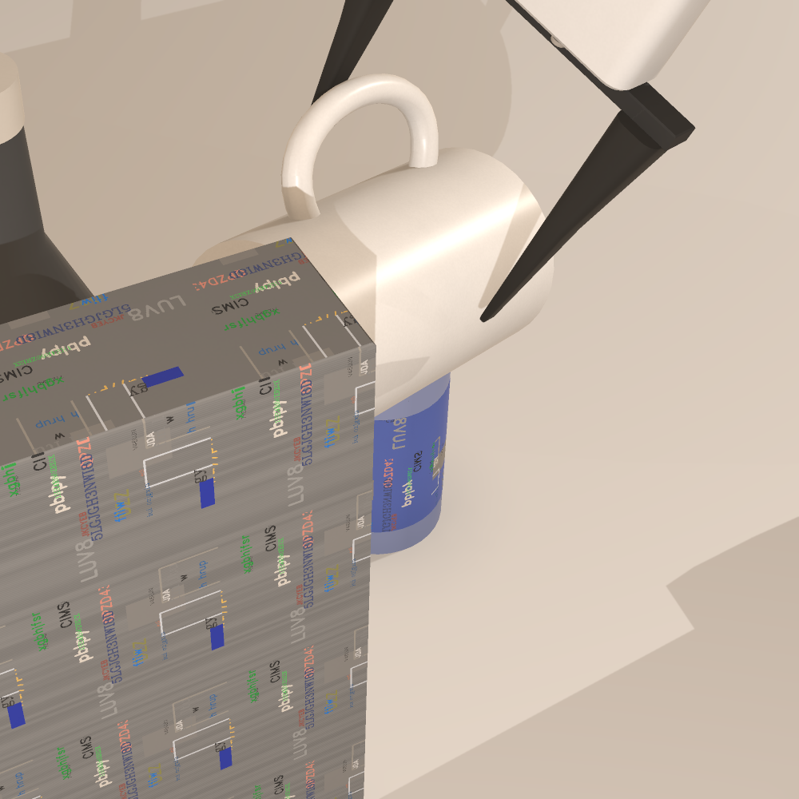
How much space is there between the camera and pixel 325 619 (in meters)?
0.503

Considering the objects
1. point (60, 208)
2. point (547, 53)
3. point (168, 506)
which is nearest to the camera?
point (168, 506)

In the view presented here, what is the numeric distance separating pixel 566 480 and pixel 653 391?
0.266ft

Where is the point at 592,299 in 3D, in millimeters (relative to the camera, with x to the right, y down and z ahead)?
(104, -54, 907)

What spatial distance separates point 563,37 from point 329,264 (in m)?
0.100

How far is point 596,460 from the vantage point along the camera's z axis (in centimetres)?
81.8

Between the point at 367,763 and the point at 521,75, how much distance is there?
52.7cm

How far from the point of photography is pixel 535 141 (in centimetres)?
101.4

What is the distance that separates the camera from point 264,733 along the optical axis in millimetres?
525

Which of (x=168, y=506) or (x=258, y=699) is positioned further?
(x=258, y=699)

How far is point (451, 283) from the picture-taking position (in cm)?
54.8

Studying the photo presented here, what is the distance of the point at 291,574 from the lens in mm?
481

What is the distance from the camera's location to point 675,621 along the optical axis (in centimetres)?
74.6

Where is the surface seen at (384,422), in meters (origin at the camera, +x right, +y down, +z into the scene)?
(-0.006, 0.010, 0.712)

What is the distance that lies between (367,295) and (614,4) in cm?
11.8

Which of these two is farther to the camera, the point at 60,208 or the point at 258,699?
the point at 60,208

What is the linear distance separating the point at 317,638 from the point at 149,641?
0.194 ft

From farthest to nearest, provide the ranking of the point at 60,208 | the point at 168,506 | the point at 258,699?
the point at 60,208 > the point at 258,699 > the point at 168,506

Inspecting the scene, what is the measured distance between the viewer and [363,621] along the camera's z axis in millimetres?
513

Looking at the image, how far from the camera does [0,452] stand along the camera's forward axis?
0.404 metres

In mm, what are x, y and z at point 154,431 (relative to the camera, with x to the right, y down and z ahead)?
(-61, 8, 417)

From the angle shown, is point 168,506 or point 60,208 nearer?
point 168,506

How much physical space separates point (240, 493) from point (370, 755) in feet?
0.893
